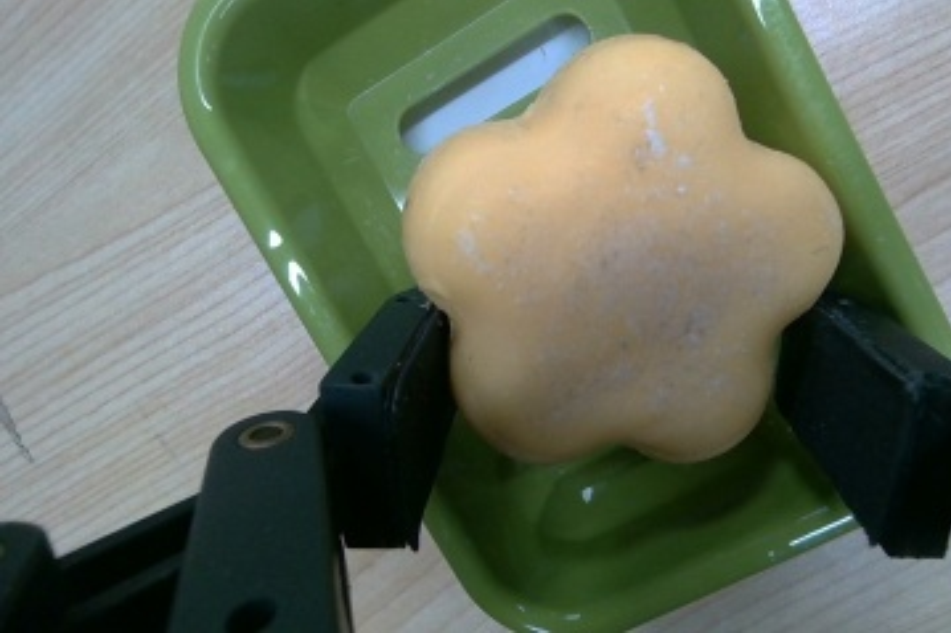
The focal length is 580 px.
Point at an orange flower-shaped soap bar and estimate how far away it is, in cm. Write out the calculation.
Location: (626, 239)
Opposite edges: (453, 384), (790, 159)
Size in the image = sqrt((790 - 453)^2 + (384 - 159)^2) = 405 px
Actual size: about 5.5 cm
Distance from the camera = focal length * actual size / size in the image = 580 * 5.5 / 405 = 7.9 cm
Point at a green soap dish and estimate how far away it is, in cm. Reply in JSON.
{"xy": [586, 544], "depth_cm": 11.5}
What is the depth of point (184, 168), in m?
0.130
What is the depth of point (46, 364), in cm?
14.2
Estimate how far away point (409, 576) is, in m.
0.140
